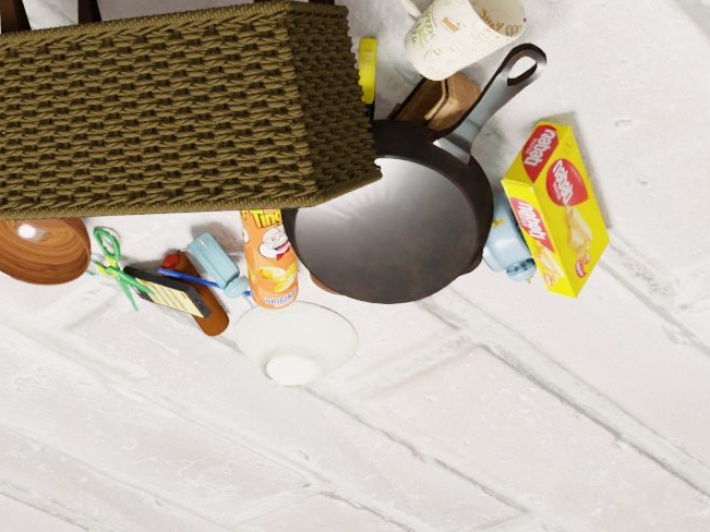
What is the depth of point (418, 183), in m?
0.995
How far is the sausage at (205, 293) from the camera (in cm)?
132.9
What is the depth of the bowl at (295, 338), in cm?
140.2
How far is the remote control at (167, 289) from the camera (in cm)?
129.6
